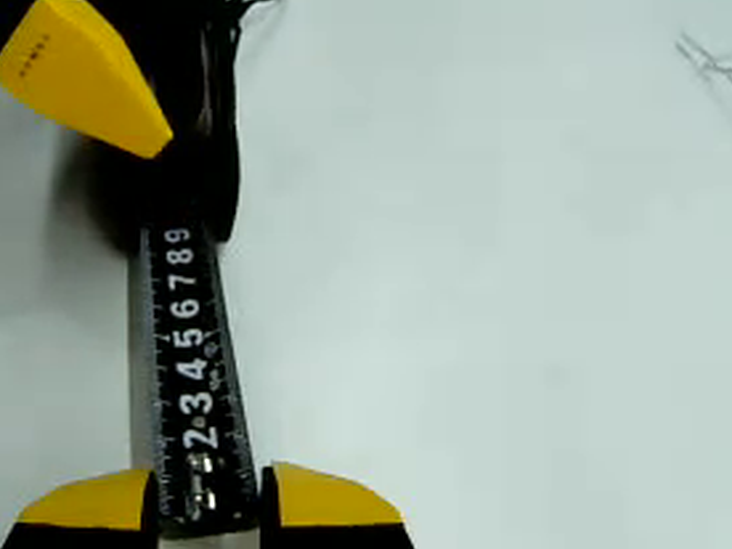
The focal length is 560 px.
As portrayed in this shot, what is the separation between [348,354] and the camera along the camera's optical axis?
17.2 centimetres

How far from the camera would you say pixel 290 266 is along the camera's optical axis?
190 mm

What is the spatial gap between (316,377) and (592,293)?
0.108 meters

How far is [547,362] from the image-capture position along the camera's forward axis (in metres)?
0.180

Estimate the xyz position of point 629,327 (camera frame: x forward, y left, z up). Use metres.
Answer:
(0.195, -0.100, -0.023)

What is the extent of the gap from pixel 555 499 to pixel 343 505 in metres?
0.091

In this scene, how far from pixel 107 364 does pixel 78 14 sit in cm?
10.4

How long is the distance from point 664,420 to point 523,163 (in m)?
0.124

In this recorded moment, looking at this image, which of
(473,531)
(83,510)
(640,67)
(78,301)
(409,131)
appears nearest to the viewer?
(83,510)

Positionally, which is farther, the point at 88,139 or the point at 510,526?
the point at 88,139

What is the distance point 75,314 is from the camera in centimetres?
16.5

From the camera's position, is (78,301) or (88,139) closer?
(78,301)

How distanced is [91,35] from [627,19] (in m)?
0.390

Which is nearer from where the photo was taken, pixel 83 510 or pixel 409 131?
pixel 83 510

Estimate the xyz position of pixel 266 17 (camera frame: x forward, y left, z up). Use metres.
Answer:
(0.297, 0.053, 0.148)

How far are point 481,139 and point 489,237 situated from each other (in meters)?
0.060

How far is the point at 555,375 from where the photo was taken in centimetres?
17.8

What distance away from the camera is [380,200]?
21.6cm

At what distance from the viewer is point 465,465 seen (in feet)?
0.512

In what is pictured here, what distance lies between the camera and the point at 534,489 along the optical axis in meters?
0.155

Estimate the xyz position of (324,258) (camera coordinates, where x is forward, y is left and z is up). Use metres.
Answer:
(0.194, 0.014, 0.005)

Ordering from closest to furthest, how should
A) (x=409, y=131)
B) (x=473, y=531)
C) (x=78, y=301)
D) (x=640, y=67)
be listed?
(x=473, y=531), (x=78, y=301), (x=409, y=131), (x=640, y=67)

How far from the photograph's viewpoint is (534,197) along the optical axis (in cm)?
22.5
